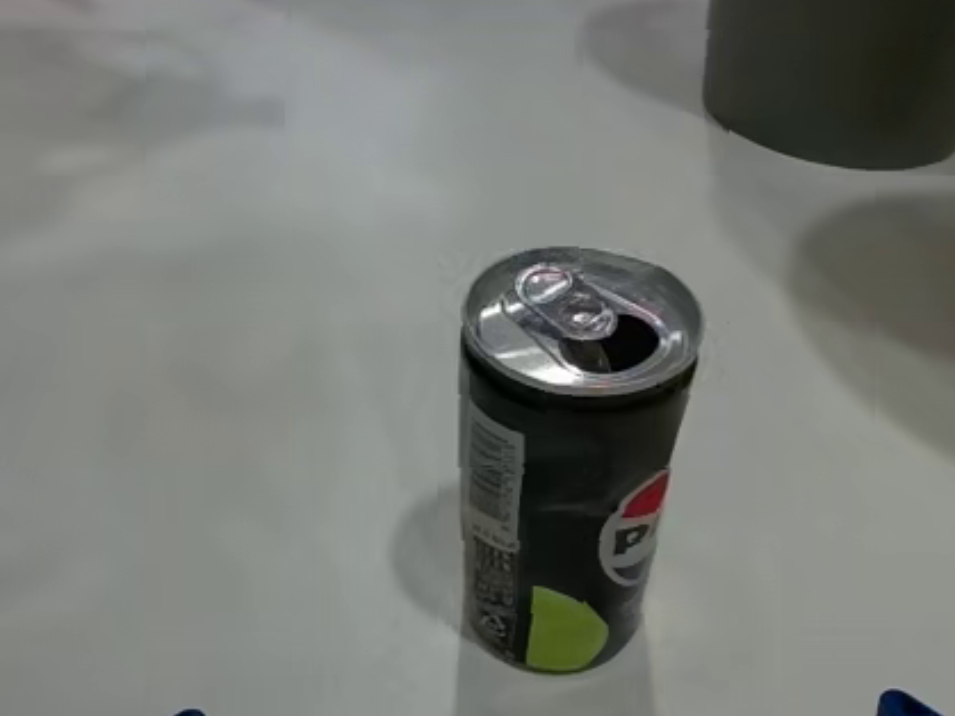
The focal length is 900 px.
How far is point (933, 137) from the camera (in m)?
0.464
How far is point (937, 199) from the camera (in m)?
0.448
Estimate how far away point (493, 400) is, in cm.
18.1
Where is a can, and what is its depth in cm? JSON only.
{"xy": [570, 400], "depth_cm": 17.4}
